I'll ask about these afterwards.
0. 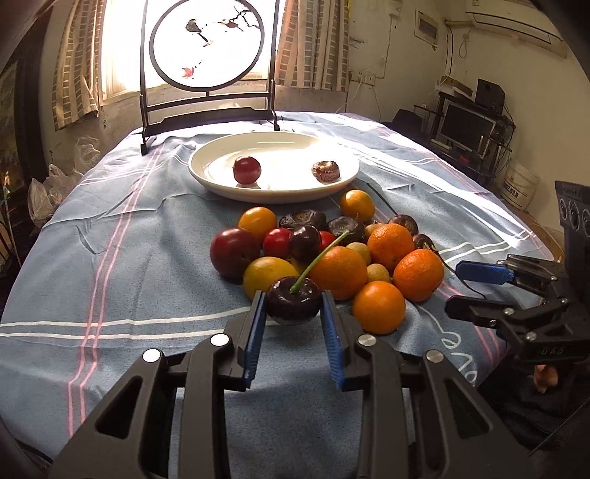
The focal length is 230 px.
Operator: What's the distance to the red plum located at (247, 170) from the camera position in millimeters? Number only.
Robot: 278
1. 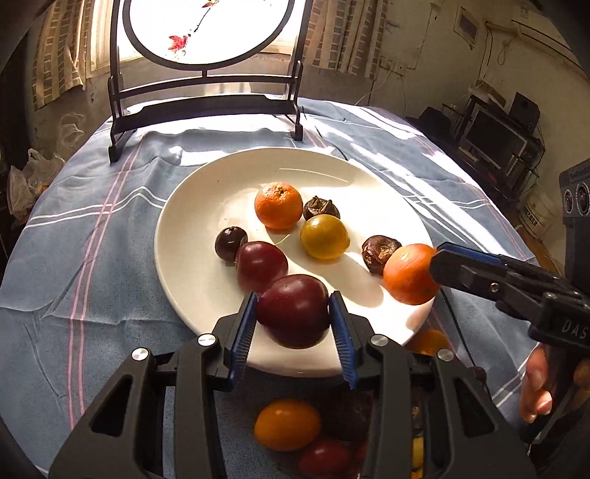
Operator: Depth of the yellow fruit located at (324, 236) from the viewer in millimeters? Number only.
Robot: 180
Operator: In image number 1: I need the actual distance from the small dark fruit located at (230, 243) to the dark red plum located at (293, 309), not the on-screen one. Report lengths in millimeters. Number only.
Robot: 88
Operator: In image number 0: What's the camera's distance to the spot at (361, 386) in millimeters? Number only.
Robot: 64
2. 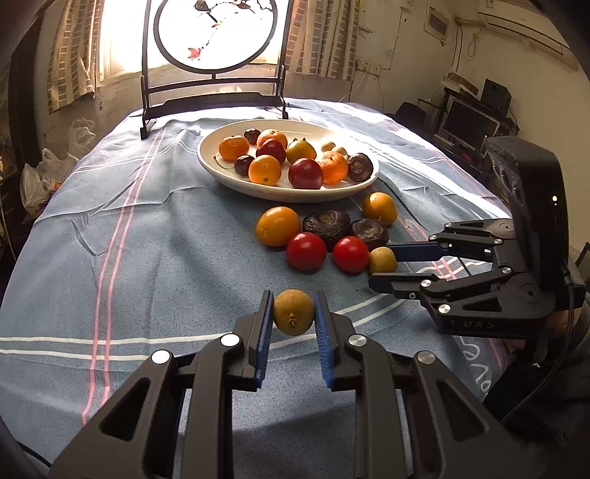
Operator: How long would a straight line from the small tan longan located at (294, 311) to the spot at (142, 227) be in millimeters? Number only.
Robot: 189
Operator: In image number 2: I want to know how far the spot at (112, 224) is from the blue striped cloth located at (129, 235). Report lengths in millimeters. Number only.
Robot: 37
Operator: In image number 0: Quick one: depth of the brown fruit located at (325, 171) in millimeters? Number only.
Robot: 306
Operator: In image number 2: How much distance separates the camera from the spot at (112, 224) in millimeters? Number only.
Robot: 194
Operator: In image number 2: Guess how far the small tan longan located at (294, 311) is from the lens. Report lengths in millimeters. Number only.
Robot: 107
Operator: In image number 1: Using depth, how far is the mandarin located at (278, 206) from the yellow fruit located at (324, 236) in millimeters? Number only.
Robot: 47
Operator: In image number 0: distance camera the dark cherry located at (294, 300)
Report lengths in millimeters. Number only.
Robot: 105
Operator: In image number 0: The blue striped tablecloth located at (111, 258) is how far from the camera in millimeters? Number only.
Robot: 183
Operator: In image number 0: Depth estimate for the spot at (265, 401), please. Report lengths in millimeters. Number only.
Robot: 96
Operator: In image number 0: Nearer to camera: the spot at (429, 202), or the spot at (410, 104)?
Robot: spot at (429, 202)
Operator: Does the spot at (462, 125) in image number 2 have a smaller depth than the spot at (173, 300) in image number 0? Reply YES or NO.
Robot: NO
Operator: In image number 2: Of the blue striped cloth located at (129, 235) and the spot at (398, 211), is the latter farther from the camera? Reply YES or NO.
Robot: YES
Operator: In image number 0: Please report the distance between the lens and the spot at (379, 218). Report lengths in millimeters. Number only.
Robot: 270
